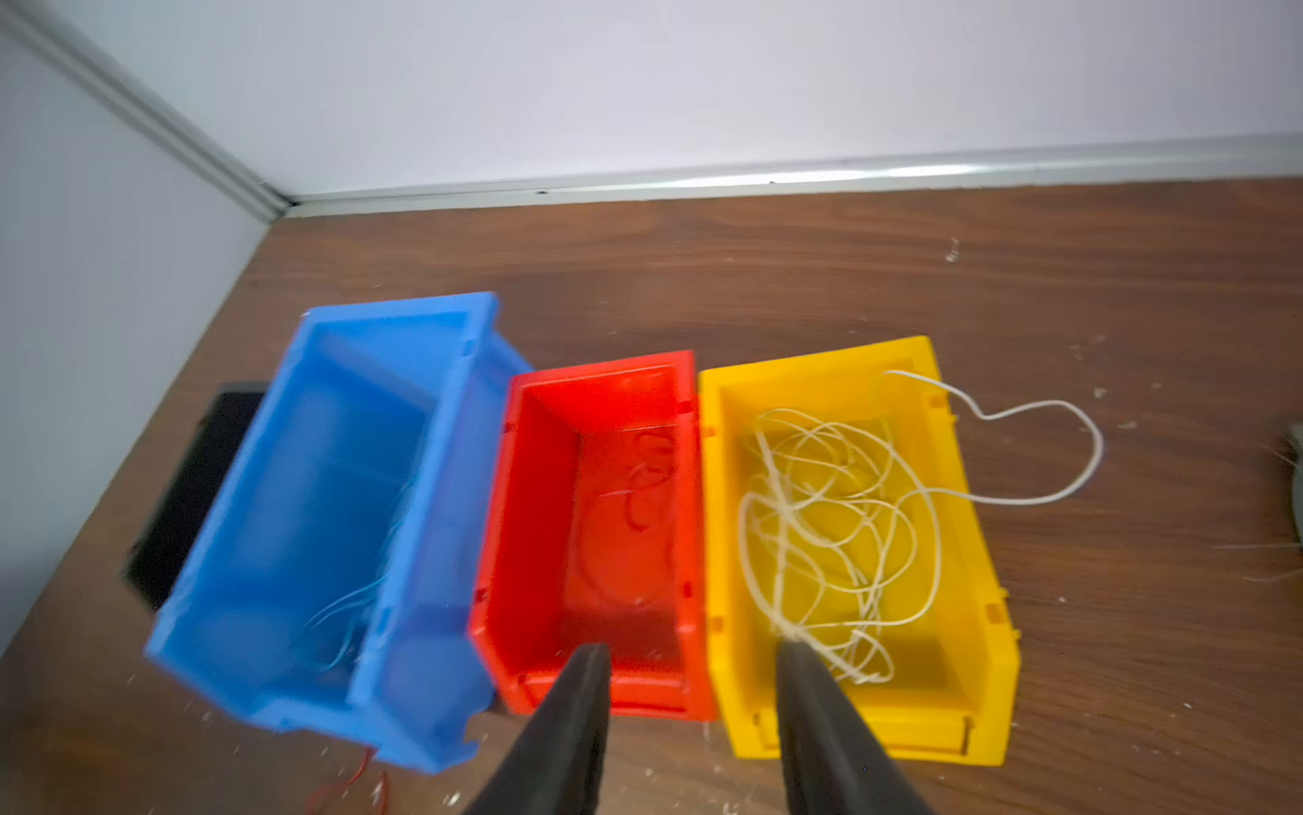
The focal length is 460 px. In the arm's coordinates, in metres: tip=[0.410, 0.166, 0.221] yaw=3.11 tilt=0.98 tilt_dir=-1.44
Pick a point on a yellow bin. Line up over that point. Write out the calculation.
Yellow bin: at (938, 714)
Going straight down, the gripper lands at: (738, 674)
Error right in the image ≈ 0.082 m
Error up in the image ≈ -0.013 m
Image right, in the arm's axes = (cos(yaw), sin(yaw)) = (cos(3.11), sin(3.11)) = (-1.000, 0.032)
Image up, in the arm's axes = (-sin(yaw), cos(yaw)) = (-0.032, -1.000)
Move = error right × image right + error up × image up = 0.082 × (-1.000, 0.032) + (-0.013) × (-0.032, -1.000) = (-0.082, 0.016) m
Target = tip + move = (0.410, 0.166) + (-0.082, 0.016) = (0.328, 0.182) m
Distance to move = √((-0.082)² + 0.016²) = 0.084 m
Already lined up (within 0.02 m)? 0.084 ≥ 0.02, so no
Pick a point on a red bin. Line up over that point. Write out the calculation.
Red bin: at (590, 567)
Going straight down, the gripper lands at: (738, 674)
Error right in the image ≈ -0.104 m
Error up in the image ≈ 0.059 m
Image right, in the arm's axes = (cos(yaw), sin(yaw)) = (cos(3.11), sin(3.11)) = (-1.000, 0.032)
Image up, in the arm's axes = (-sin(yaw), cos(yaw)) = (-0.032, -1.000)
Move = error right × image right + error up × image up = -0.104 × (-1.000, 0.032) + 0.059 × (-0.032, -1.000) = (0.102, -0.062) m
Target = tip + move = (0.410, 0.166) + (0.102, -0.062) = (0.512, 0.104) m
Distance to move = √(0.102² + (-0.062)²) = 0.119 m
Already lined up (within 0.02 m)? 0.119 ≥ 0.02, so no
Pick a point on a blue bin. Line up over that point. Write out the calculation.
Blue bin: at (309, 623)
Going straight down, the gripper lands at: (738, 674)
Error right in the image ≈ -0.303 m
Error up in the image ≈ 0.024 m
Image right, in the arm's axes = (cos(yaw), sin(yaw)) = (cos(3.11), sin(3.11)) = (-1.000, 0.032)
Image up, in the arm's axes = (-sin(yaw), cos(yaw)) = (-0.032, -1.000)
Move = error right × image right + error up × image up = -0.303 × (-1.000, 0.032) + 0.024 × (-0.032, -1.000) = (0.302, -0.034) m
Target = tip + move = (0.410, 0.166) + (0.302, -0.034) = (0.712, 0.132) m
Distance to move = √(0.302² + (-0.034)²) = 0.304 m
Already lined up (within 0.02 m)? 0.304 ≥ 0.02, so no
